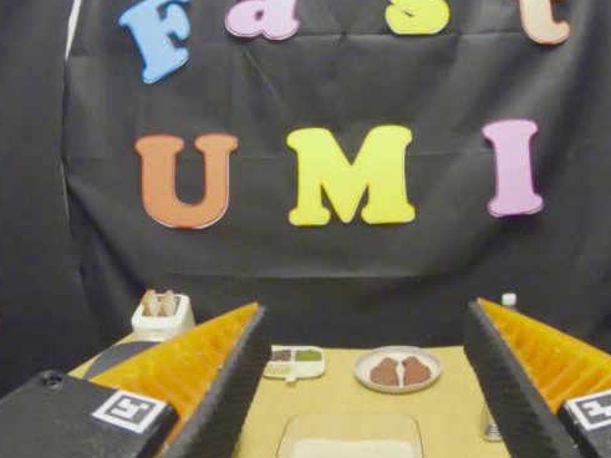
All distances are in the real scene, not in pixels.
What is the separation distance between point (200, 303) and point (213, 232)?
0.257 meters

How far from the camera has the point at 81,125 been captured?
40.52 inches

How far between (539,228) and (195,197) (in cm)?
102.0

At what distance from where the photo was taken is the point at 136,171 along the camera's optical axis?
3.639 ft

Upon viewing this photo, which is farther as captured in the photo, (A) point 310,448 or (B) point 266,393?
(B) point 266,393

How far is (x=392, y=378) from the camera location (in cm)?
85.8

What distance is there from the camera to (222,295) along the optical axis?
3.901 feet

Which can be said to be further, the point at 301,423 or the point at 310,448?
the point at 301,423

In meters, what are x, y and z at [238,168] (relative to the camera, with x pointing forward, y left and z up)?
(1.137, 0.196, 0.192)

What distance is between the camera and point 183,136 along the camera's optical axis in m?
1.122

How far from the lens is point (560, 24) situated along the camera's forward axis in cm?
93.3

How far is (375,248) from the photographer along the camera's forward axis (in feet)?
3.728

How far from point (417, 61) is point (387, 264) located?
68.1 cm

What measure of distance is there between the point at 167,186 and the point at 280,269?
0.429 metres

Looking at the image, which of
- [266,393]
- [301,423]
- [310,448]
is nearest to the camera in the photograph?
[310,448]

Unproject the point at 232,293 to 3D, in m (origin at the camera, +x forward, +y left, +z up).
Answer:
(1.186, 0.222, -0.224)

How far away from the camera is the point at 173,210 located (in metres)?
1.146

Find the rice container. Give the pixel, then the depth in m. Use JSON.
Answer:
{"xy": [351, 454], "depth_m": 0.612}
